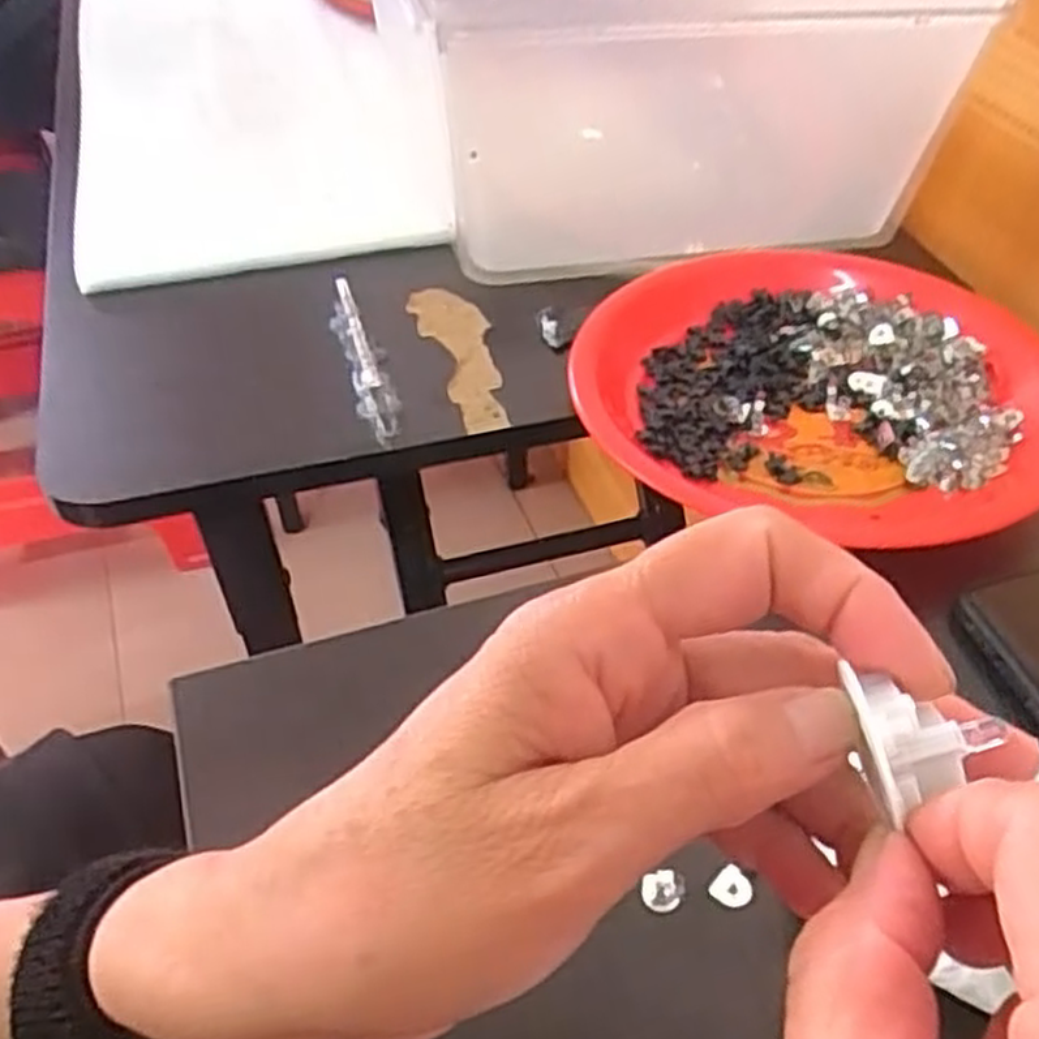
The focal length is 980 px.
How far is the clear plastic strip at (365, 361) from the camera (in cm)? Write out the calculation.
Edge pixels: (334, 278), (396, 438)
Actual size ≈ 8.5 cm
Size in pixels = √((396 − 334)² + (438 − 278)²) = 172 px
Depth = focal length × actual size ÷ size in pixels = 980 × 8.5 ÷ 172 = 48.4 cm
